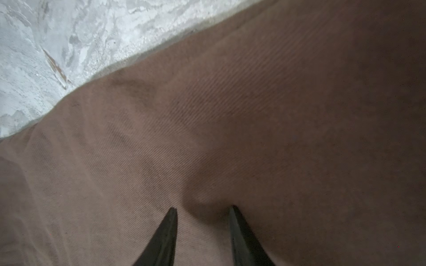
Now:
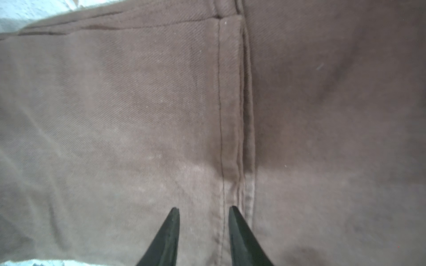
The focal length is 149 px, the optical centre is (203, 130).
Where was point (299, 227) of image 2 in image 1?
out of view
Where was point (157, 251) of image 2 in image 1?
on the gripper
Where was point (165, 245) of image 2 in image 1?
on the gripper
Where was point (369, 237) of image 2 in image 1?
out of view
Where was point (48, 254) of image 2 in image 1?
out of view
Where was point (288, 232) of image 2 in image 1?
out of view
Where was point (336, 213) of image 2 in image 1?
out of view
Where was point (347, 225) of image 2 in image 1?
out of view
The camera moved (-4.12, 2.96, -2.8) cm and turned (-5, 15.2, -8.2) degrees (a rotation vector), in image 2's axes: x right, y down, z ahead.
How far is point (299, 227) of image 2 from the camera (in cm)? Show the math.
Same point in image 1: out of view, so can't triangulate
Estimated depth ≈ 13.1 cm
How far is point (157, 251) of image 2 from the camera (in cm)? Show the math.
Same point in image 1: it moves with the camera, so can't triangulate
Estimated depth ≈ 6.2 cm
